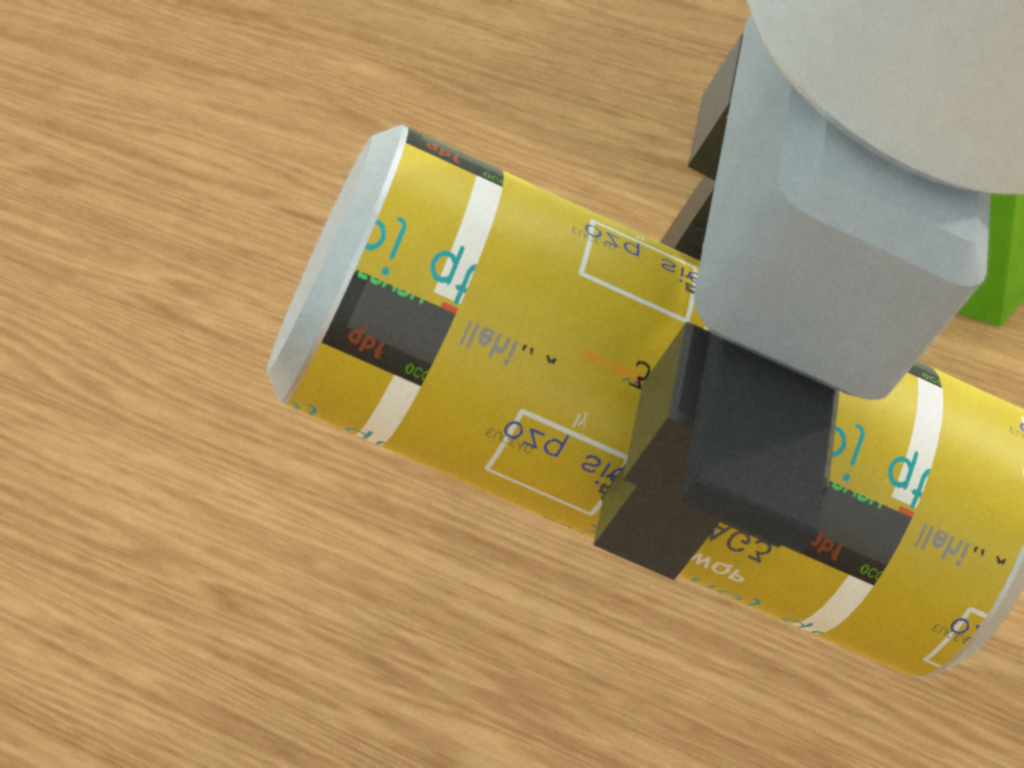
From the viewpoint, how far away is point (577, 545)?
196.1cm

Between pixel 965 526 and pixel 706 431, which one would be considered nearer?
pixel 706 431

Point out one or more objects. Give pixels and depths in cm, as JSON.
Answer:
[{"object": "can", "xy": [552, 367], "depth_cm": 37.2}]

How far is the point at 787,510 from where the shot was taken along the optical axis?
1.052 feet

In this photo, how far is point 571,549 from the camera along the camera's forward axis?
77.03 inches

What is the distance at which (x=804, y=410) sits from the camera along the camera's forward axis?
0.336m

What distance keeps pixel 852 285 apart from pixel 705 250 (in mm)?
28

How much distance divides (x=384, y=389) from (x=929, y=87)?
4.36 inches

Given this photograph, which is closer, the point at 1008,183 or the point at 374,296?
the point at 1008,183

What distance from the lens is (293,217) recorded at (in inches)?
95.45

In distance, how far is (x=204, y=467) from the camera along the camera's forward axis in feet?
6.777

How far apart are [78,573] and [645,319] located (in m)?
1.630

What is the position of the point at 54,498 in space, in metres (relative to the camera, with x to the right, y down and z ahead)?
(-0.415, 0.104, 2.034)

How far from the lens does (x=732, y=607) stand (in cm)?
188.9

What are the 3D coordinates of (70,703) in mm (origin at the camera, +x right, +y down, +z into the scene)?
(-357, 258, 1814)

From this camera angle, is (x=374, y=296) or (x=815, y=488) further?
(x=374, y=296)

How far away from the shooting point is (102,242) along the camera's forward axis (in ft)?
7.849

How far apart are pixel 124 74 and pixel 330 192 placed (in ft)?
1.296
